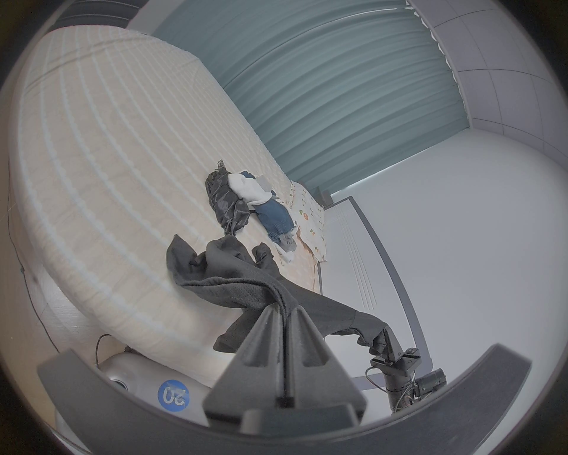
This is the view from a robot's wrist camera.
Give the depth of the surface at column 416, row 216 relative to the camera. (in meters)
Approx. 0.821 m.
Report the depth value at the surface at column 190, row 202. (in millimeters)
Approx. 384 mm.
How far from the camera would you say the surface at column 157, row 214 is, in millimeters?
Approx. 287 mm.
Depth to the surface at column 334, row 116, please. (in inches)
Approx. 51.9 in.
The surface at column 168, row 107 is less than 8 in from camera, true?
No.
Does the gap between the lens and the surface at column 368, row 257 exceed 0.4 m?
Yes.
